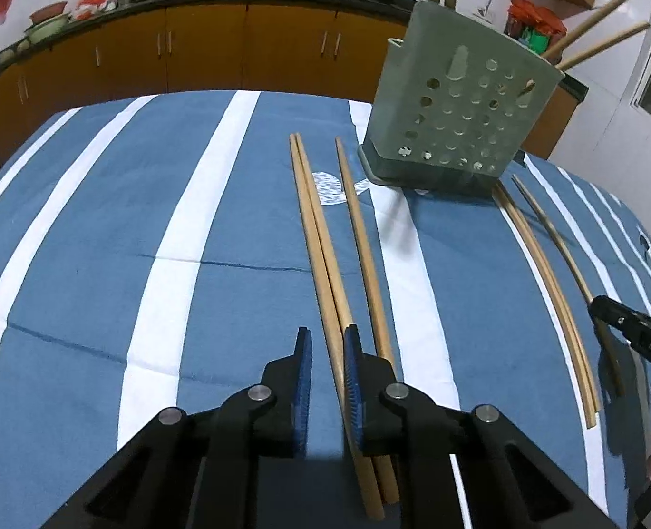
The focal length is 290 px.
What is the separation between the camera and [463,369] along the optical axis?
0.137 m

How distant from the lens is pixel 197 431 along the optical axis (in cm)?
6.5

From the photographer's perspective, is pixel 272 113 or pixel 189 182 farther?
pixel 272 113

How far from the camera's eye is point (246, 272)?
152 mm

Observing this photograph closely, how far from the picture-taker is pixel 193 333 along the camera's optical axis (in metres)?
0.126

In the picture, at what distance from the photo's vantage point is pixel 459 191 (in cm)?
23.4

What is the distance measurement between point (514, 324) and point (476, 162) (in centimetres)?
13.5

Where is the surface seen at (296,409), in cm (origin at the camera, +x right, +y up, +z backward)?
(-0.8, -3.9, -7.2)

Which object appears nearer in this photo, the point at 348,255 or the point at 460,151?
the point at 348,255

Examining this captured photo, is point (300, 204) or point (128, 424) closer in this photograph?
point (128, 424)

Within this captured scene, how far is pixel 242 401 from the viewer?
0.239ft

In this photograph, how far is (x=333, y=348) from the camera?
0.132 metres

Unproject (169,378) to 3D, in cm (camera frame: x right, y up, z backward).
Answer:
(-7.0, -5.1, -11.0)

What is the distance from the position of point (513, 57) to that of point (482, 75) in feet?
0.097

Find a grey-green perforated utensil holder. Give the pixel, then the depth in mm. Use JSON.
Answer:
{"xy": [462, 110], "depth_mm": 170}

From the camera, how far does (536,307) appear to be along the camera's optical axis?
172 mm

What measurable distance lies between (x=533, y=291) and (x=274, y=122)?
0.269m

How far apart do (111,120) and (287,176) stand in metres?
0.229
